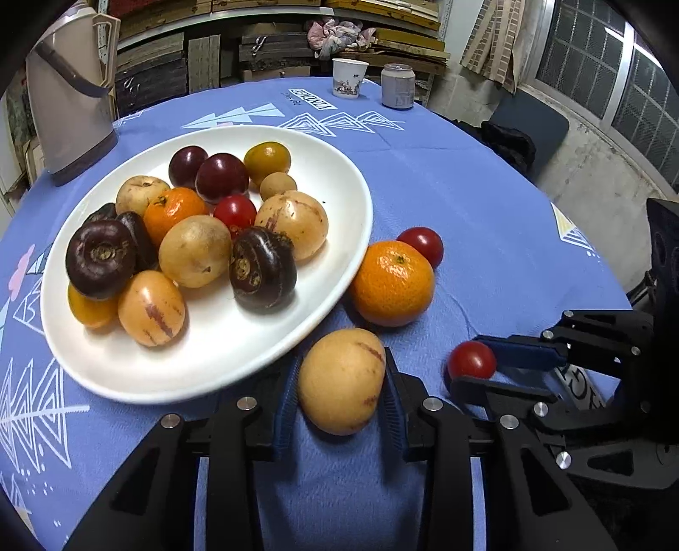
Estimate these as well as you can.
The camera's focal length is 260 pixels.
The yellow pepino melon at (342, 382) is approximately 3.2 cm in width.
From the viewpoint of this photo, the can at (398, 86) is 36.6 cm away.
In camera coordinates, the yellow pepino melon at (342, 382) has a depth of 8.8 cm.
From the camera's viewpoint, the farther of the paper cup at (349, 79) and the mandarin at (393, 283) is the paper cup.
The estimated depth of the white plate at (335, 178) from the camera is 18.7 cm.
